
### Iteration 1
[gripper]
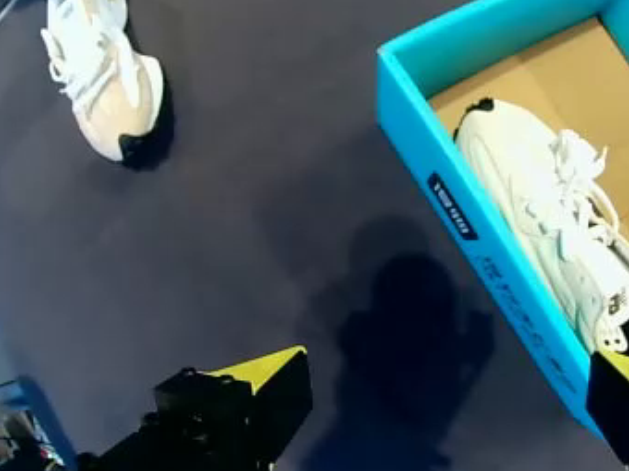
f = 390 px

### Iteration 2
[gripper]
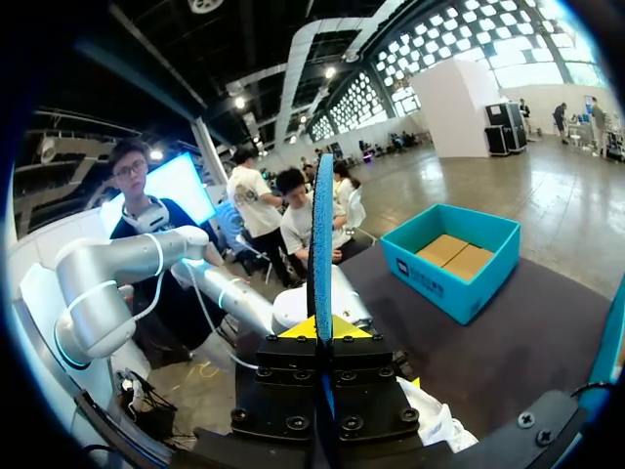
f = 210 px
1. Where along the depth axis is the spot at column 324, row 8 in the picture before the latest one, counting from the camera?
36.5 cm.
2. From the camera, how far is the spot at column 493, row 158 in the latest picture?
361.1 cm.
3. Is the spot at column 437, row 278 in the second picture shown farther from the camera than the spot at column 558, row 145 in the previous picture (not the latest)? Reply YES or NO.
YES.
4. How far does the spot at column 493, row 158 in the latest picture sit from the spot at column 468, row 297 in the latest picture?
554.6 cm.
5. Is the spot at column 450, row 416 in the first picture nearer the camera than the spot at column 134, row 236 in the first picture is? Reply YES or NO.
YES.
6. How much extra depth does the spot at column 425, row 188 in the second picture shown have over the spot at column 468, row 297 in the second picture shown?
332.1 cm.
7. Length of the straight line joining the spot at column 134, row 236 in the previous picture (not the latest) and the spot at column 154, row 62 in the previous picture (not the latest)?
18.6 cm.
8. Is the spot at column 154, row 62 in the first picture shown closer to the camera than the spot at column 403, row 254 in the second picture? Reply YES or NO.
YES.
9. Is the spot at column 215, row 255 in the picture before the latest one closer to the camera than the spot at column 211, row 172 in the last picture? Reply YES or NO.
YES.
